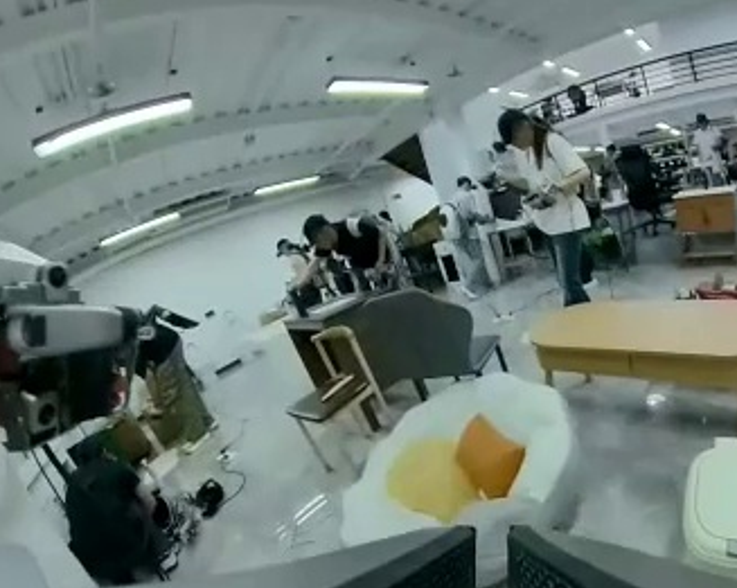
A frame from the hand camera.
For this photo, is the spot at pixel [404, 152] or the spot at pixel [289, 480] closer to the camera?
The spot at pixel [289, 480]
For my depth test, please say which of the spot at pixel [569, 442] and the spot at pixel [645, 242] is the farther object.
The spot at pixel [645, 242]
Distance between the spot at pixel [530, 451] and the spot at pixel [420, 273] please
529 cm
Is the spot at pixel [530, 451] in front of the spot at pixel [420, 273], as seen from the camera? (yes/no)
Yes
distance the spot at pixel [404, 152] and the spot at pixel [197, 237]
374 cm
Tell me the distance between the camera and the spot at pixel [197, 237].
586 cm
